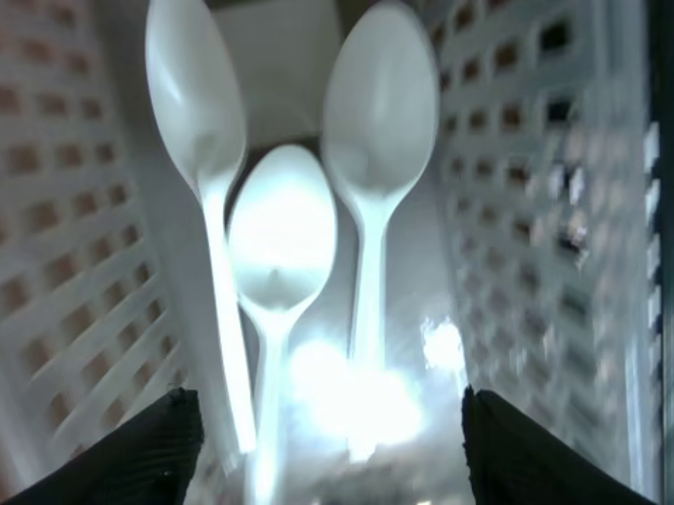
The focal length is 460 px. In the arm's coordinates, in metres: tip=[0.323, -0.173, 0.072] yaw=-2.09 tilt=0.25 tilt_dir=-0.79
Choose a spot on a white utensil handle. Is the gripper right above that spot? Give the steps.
White utensil handle: pixel (236, 378)
Spot straight below the gripper: (308, 296)
Offset right in the image ≈ -0.028 m
Offset up in the image ≈ -0.031 m
Image right, in the arm's axes = (cos(yaw), sin(yaw)) = (cos(-2.09), sin(-2.09)) = (-0.496, -0.868)
Image up, in the arm's axes = (-sin(yaw), cos(yaw)) = (0.868, -0.496)
Move = offset right * image right + offset up * image up = -0.028 * (-0.496, -0.868) + (-0.031) * (0.868, -0.496) = (-0.013, 0.040) m
Goal = tip + move = (0.323, -0.173) + (-0.013, 0.040) = (0.310, -0.133) m
Length of the move = sqrt((-0.013)^2 + 0.040^2) = 0.042 m
Lined up (within 0.02 m)? 0.042 >= 0.02, so no
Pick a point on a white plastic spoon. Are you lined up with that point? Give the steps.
White plastic spoon: pixel (358, 117)
Spot straight below the gripper: (308, 296)
Offset right in the image ≈ 0.015 m
Offset up in the image ≈ 0.064 m
Image right, in the arm's axes = (cos(yaw), sin(yaw)) = (cos(-2.09), sin(-2.09)) = (-0.496, -0.868)
Image up, in the arm's axes = (-sin(yaw), cos(yaw)) = (0.868, -0.496)
Move = offset right * image right + offset up * image up = 0.015 * (-0.496, -0.868) + 0.064 * (0.868, -0.496) = (0.048, -0.045) m
Goal = tip + move = (0.323, -0.173) + (0.048, -0.045) = (0.371, -0.218) m
Length of the move = sqrt(0.048^2 + (-0.045)^2) = 0.066 m
Lined up (within 0.02 m)? 0.066 >= 0.02, so no
